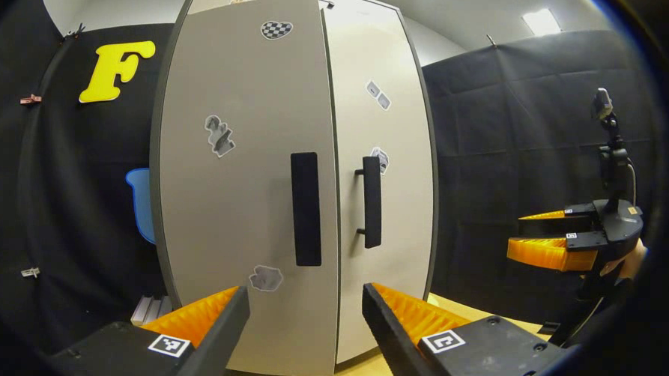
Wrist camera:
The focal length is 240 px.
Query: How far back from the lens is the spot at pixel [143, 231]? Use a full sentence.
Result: Looking through the camera, the spot at pixel [143, 231] is about 23.4 in away.
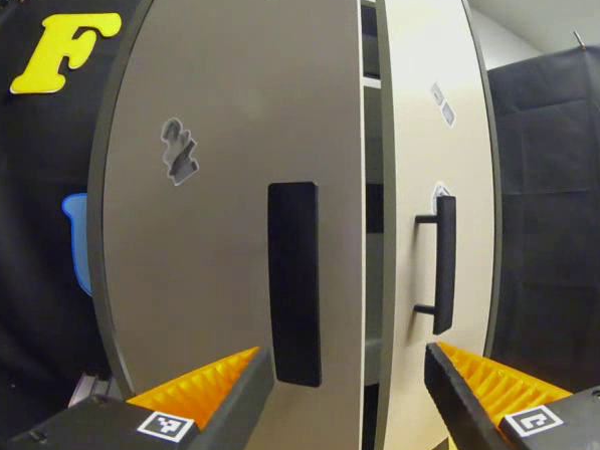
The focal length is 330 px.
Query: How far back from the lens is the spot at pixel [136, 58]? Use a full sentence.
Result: Looking through the camera, the spot at pixel [136, 58] is about 10.2 in away.
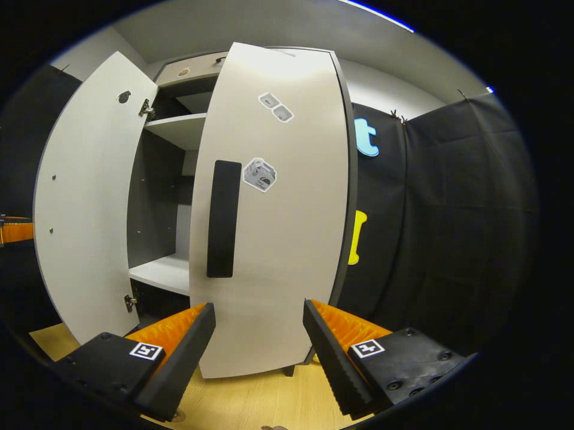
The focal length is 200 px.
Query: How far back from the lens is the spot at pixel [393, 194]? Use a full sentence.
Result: Looking through the camera, the spot at pixel [393, 194] is about 37.7 in away.
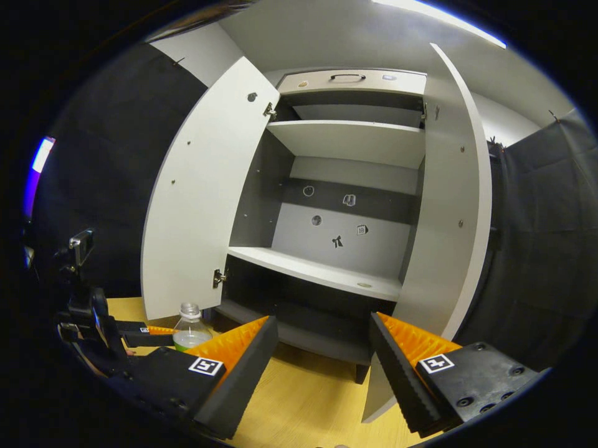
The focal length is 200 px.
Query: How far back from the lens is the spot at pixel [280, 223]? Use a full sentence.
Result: Looking through the camera, the spot at pixel [280, 223] is about 30.2 in away.
